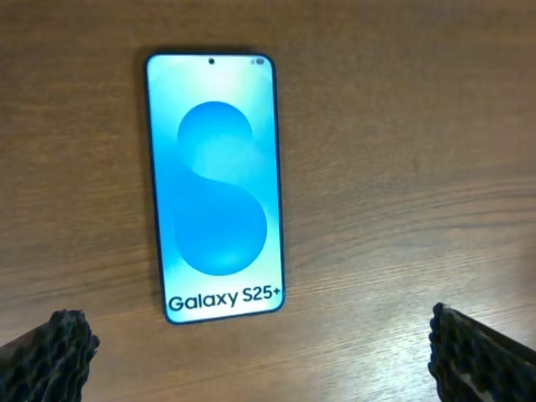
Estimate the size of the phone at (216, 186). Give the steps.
Physical size ~ 15.6 cm
Edges: (209, 54), (224, 317)
Apparent size = sqrt((224 - 209)**2 + (317 - 54)**2) = 263 px
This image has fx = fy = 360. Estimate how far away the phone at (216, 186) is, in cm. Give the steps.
Depth = focal length * physical size / apparent size = 360 * 15.6 / 263 = 21.4 cm
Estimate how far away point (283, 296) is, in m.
0.230
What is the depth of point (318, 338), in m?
0.248
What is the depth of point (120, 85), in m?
0.204
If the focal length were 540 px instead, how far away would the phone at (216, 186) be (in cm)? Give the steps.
Depth = focal length * physical size / apparent size = 540 * 15.6 / 263 = 32.0 cm
